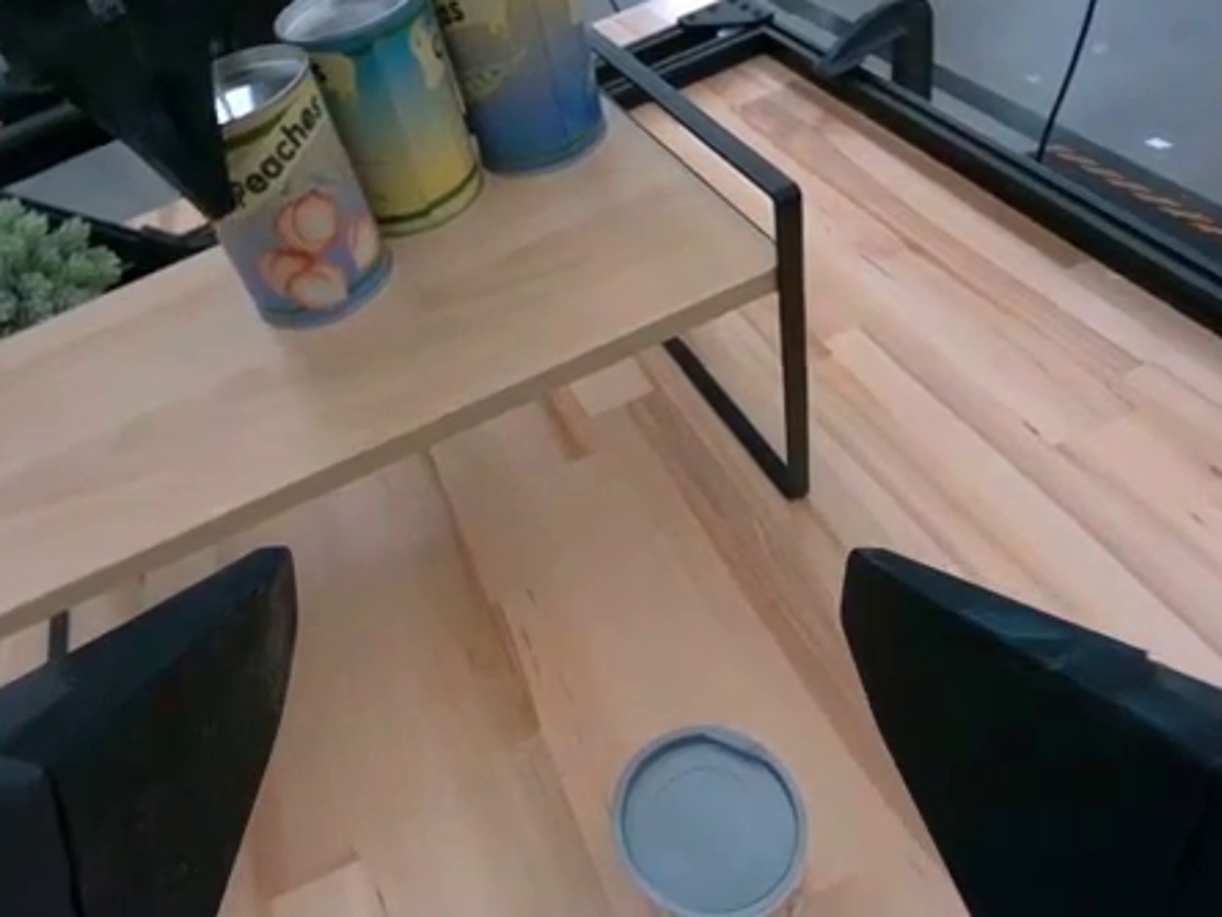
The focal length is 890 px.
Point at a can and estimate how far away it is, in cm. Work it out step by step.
Location: (301, 194)
Edge pixels: (226, 55), (333, 321)
Span in pixels = √((333 − 226)² + (321 − 55)²) = 287 px
Actual span ≈ 11.6 cm
Depth = focal length × actual span / span in pixels = 890 × 11.6 / 287 = 36.0 cm
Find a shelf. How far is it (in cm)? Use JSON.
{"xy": [449, 340], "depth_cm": 36.3}
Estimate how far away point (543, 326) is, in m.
0.353
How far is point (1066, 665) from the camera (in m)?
0.073
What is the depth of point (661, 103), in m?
0.384
